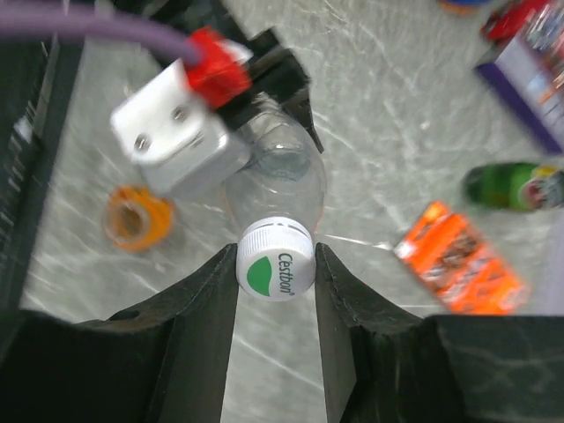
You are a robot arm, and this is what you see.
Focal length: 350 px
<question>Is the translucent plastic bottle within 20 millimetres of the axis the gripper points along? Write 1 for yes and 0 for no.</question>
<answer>1</answer>
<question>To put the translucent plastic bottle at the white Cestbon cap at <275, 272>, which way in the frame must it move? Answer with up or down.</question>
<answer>down</answer>
